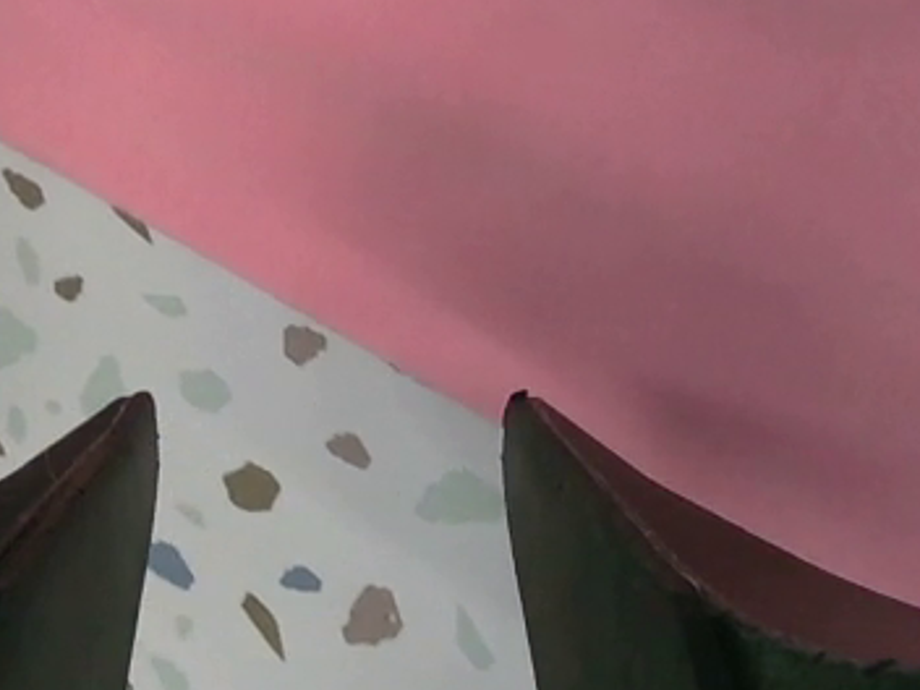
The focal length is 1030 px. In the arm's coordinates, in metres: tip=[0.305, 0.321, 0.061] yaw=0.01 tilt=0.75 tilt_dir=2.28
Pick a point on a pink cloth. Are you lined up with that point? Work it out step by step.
Pink cloth: at (644, 35)
Spot straight below the gripper: (467, 321)
Error right in the image ~ 0.029 m
Error up in the image ~ 0.053 m
Image right, in the arm's axes = (cos(yaw), sin(yaw)) = (cos(0.01), sin(0.01)) = (1.000, 0.010)
Image up, in the arm's axes = (-sin(yaw), cos(yaw)) = (-0.010, 1.000)
Move = error right * image right + error up * image up = 0.029 * (1.000, 0.010) + 0.053 * (-0.010, 1.000) = (0.028, 0.053) m
Goal = tip + move = (0.305, 0.321) + (0.028, 0.053) = (0.333, 0.374) m
Distance to move = sqrt(0.028**2 + 0.053**2) = 0.060 m
Lined up (within 0.02 m)? 0.060 >= 0.02, so no
